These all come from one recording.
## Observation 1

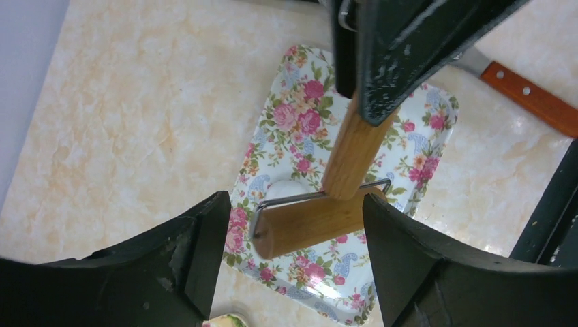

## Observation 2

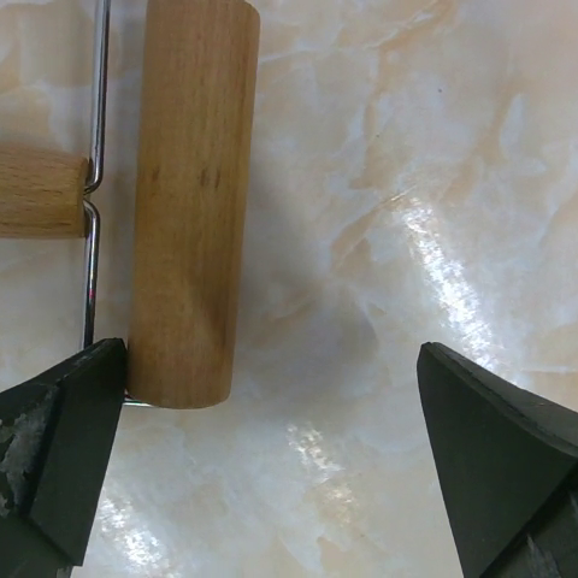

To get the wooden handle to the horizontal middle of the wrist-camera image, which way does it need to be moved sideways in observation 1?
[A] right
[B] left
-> [B] left
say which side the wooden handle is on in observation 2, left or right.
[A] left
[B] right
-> [A] left
